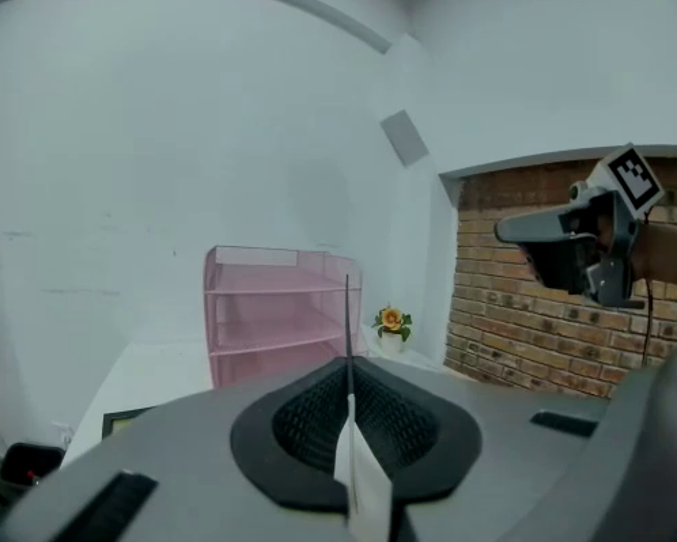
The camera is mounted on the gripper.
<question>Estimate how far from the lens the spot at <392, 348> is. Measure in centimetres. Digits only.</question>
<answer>55.3</answer>
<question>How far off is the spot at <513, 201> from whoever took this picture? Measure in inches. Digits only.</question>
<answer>24.6</answer>
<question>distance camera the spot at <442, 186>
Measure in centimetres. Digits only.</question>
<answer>79.0</answer>
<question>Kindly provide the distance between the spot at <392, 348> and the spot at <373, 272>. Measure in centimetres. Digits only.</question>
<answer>33.8</answer>
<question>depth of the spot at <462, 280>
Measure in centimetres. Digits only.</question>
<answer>82.2</answer>
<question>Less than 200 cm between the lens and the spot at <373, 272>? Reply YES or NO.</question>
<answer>YES.</answer>
